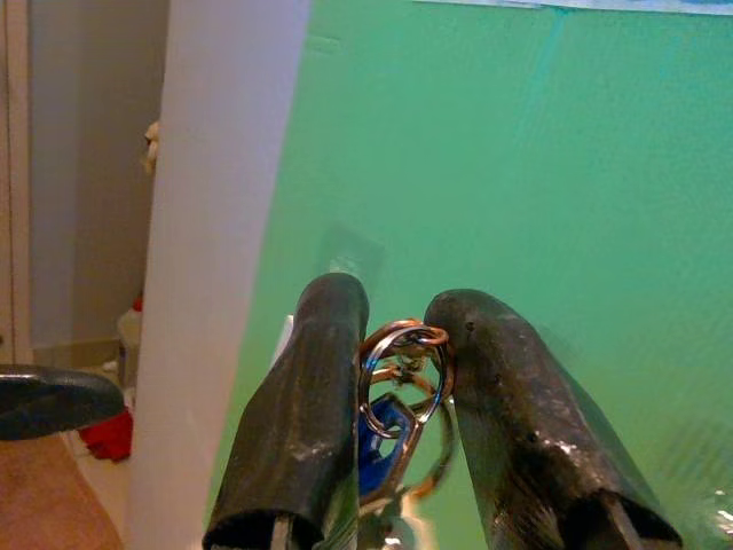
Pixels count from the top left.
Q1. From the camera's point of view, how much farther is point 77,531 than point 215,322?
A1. It's 50.3 cm deeper.

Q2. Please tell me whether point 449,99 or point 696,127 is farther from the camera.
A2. Point 449,99 is deeper.

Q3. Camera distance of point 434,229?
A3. Somewhere near 20.8 cm.

